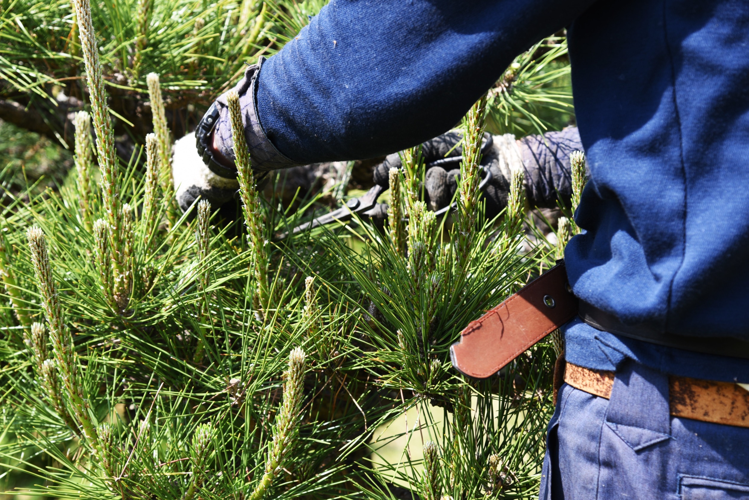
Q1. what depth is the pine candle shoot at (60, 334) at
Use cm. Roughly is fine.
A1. Roughly 76 centimetres

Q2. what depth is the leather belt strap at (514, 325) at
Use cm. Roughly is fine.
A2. Roughly 75 centimetres

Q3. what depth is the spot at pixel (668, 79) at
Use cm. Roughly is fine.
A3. Roughly 64 centimetres

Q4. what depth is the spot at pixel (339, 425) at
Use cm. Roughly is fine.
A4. Roughly 91 centimetres

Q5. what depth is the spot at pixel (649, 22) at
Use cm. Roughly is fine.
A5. Roughly 64 centimetres

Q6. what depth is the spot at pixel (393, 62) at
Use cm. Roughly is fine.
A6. Roughly 68 centimetres

